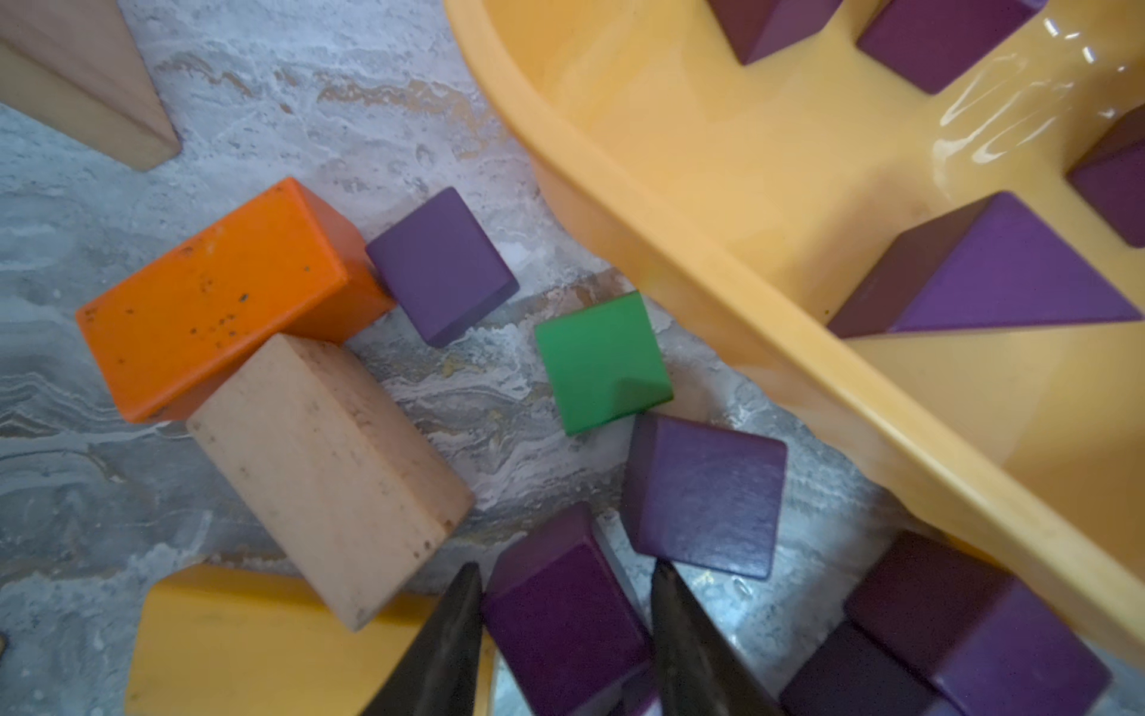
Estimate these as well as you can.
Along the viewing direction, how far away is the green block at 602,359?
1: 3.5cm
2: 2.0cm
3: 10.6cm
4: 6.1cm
3
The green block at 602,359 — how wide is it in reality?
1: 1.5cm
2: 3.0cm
2
